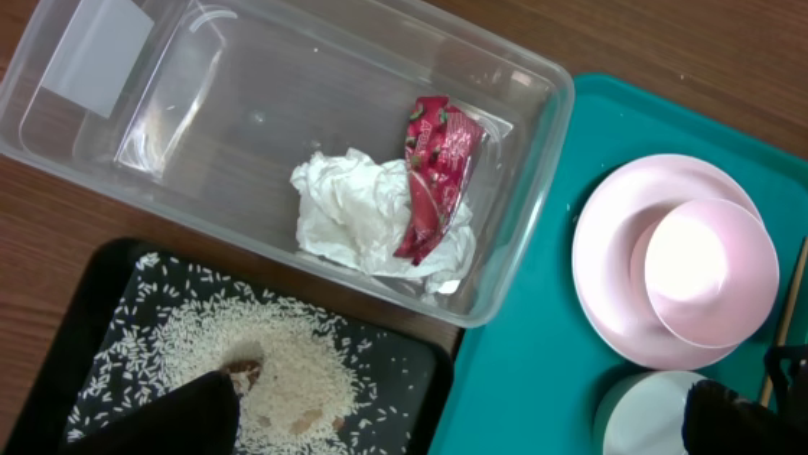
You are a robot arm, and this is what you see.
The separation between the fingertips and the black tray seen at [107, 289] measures 37.2 cm.
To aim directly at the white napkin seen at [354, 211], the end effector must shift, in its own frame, down.
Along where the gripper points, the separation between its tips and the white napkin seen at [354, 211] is 24.1 cm.
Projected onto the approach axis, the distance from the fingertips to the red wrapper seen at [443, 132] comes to 28.6 cm.
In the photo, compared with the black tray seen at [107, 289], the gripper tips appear lower.
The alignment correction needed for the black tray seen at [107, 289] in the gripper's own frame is 27.0 cm to the left and 12.2 cm down.
